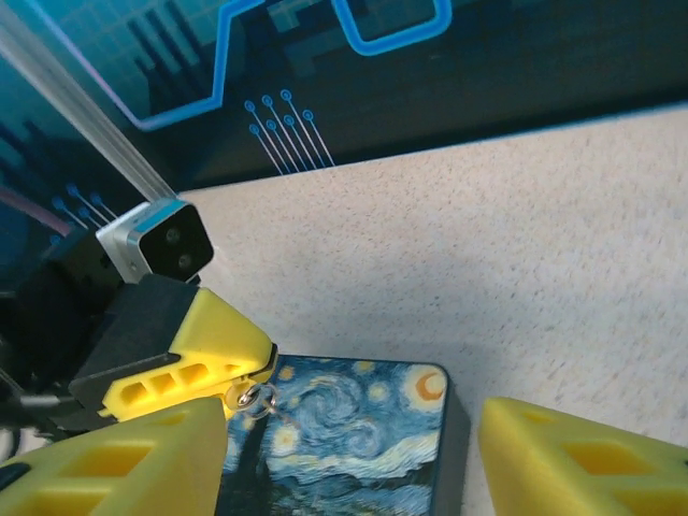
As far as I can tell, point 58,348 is 0.164 meters from the camera.
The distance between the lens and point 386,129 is 0.621 meters.
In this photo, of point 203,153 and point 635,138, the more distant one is point 203,153.
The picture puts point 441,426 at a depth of 0.261 meters.
